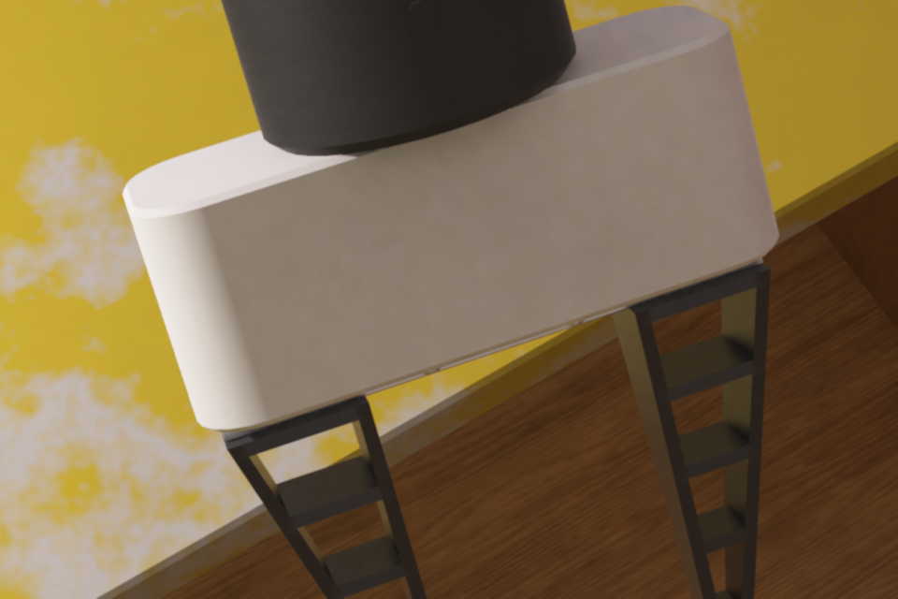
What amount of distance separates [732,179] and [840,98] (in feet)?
1.07

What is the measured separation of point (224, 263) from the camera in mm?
483

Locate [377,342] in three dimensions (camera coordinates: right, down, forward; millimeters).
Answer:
(-16, 9, 494)

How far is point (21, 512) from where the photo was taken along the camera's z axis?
748mm

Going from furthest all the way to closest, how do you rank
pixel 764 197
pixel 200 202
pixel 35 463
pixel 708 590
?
pixel 35 463 > pixel 708 590 > pixel 764 197 > pixel 200 202

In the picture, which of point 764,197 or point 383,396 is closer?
point 764,197

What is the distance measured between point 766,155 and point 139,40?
0.23m

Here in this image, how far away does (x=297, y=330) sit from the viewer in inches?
19.30

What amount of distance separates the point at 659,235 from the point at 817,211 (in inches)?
12.91

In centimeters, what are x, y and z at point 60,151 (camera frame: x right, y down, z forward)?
(-13.7, -5.2, 80.5)

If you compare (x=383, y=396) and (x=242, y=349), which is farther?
(x=383, y=396)

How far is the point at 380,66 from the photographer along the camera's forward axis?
1.539 feet

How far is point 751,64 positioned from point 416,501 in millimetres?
933

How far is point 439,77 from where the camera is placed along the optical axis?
47.0cm

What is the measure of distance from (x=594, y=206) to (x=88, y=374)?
0.32m

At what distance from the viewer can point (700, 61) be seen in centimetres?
49.4

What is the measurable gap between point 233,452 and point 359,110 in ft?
0.28

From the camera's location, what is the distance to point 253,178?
1.590 ft

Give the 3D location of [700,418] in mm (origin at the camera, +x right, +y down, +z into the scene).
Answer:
(193, 91, 1745)

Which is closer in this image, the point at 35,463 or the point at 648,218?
the point at 648,218

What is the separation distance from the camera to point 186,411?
0.76 metres

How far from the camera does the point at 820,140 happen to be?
2.656ft

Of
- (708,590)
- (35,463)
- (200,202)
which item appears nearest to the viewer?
(200,202)
